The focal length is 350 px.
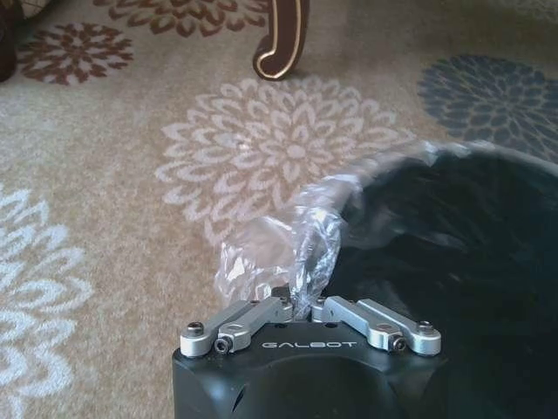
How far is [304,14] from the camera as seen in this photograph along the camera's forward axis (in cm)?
60.3

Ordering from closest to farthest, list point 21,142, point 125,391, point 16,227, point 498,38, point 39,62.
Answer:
1. point 125,391
2. point 16,227
3. point 21,142
4. point 39,62
5. point 498,38

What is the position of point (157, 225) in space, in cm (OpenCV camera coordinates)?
(-17.7, 1.5, 48.8)

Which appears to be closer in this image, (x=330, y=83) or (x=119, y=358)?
(x=119, y=358)

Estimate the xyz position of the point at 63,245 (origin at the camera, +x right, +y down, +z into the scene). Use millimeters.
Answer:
(-294, 41, 459)

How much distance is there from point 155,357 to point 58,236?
221mm

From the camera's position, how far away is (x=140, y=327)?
408mm

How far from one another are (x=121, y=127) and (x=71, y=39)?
0.31 meters

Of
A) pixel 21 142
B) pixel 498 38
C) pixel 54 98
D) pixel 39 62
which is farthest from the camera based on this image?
pixel 498 38

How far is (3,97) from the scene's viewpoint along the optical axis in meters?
0.61

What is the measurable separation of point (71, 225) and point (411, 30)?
0.87 m

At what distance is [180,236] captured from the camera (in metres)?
0.48

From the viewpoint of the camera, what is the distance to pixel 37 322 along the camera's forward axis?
0.40m

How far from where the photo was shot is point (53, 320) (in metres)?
0.40

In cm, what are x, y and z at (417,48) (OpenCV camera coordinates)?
(32.2, -39.6, 81.3)

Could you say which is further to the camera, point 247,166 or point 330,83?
point 330,83

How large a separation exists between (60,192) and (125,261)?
0.16 metres

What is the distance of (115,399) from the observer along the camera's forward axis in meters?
0.36

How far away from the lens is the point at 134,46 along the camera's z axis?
729 millimetres

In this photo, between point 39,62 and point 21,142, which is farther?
point 39,62

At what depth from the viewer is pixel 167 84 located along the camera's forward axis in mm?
668

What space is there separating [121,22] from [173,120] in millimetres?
360

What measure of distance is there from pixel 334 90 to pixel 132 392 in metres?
0.61
